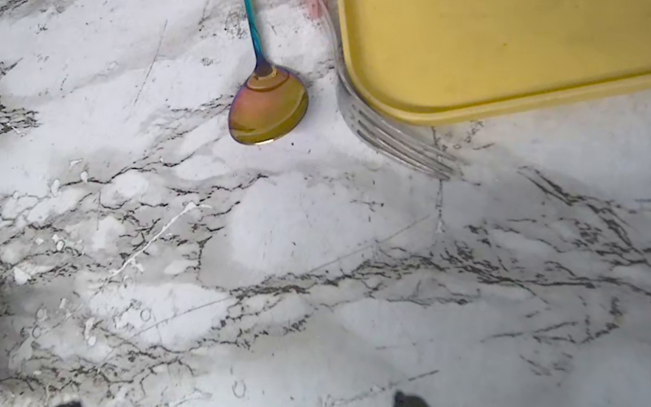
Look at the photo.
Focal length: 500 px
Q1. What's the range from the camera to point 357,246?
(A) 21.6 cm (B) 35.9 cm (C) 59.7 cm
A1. A

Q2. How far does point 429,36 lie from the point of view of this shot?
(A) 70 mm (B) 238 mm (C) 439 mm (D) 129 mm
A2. B

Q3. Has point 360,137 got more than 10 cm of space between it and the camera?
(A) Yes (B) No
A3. A

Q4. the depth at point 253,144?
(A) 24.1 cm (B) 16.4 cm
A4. A

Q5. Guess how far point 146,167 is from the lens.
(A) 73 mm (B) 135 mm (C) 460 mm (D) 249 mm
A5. D

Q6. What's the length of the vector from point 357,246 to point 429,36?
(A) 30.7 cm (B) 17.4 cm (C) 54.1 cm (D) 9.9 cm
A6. D

